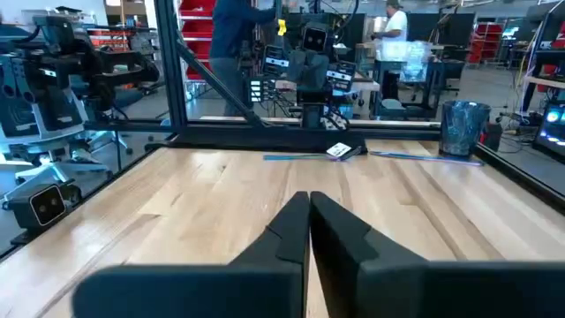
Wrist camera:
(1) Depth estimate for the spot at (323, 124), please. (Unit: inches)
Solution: About 29.4 inches
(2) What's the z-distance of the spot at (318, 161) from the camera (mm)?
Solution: About 603 millimeters
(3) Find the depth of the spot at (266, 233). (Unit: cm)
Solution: About 7.1 centimeters
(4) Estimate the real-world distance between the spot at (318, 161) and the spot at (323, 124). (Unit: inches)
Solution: About 6.9 inches
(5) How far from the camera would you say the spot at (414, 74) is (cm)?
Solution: About 360.1 centimeters
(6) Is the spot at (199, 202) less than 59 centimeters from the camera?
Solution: Yes
